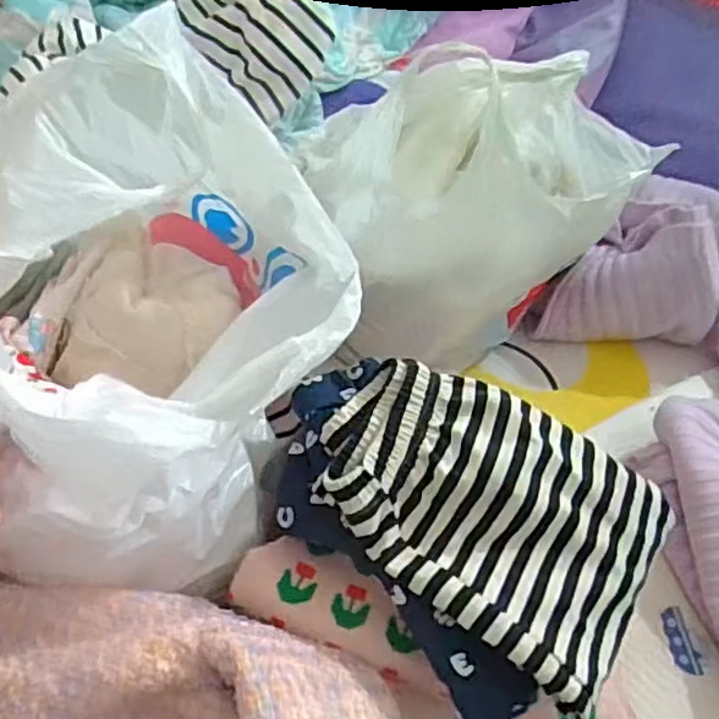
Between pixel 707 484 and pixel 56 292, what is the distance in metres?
0.52

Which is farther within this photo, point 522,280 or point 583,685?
point 522,280

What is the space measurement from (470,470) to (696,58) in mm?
667

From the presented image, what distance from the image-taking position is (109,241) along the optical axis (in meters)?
0.63

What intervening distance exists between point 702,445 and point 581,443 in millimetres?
157

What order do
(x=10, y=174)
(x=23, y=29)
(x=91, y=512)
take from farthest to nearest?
(x=23, y=29) > (x=10, y=174) > (x=91, y=512)

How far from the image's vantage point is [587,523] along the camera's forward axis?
0.47m

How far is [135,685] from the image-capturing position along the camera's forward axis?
385mm

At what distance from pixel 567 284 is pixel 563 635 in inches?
15.02

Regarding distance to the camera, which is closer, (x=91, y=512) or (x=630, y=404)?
(x=91, y=512)

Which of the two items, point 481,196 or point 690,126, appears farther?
point 690,126

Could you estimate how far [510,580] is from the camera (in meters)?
0.45

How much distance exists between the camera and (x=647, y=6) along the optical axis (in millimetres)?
872

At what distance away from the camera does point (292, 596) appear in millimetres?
482

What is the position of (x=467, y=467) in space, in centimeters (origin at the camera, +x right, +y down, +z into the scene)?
(7.0, 7.0, 46.4)

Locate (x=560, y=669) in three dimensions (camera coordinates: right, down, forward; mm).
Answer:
(119, 183, 423)

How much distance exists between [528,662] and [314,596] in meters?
0.15

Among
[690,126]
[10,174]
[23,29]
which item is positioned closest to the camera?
[10,174]

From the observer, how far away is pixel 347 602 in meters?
0.49

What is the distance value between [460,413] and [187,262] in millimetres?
270

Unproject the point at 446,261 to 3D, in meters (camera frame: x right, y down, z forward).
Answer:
(0.071, -0.080, 0.583)

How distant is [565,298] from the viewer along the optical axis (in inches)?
28.30

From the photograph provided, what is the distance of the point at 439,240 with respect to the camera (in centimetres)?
57.4
